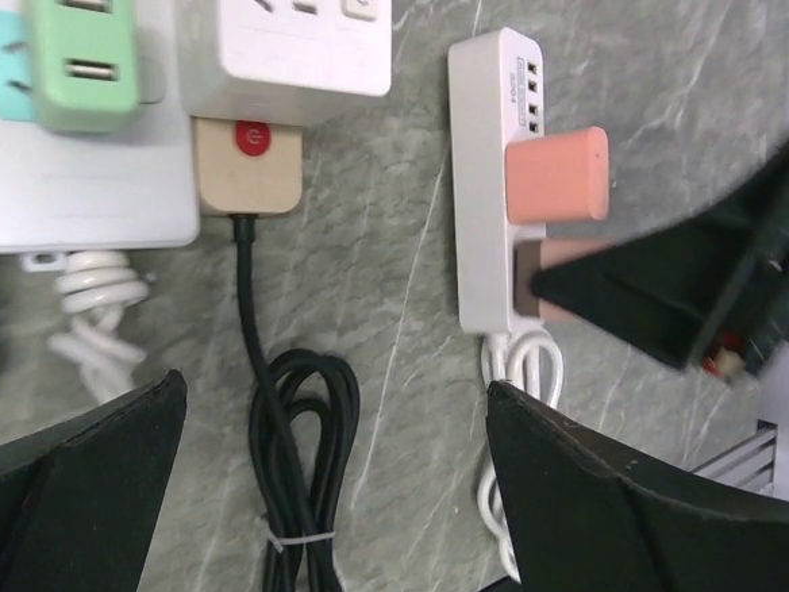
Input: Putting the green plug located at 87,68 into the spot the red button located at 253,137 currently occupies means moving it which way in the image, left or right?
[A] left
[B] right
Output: [B]
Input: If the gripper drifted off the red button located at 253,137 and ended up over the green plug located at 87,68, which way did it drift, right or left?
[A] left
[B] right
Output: [A]
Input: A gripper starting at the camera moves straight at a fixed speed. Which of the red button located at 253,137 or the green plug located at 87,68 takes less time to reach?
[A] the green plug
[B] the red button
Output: [A]
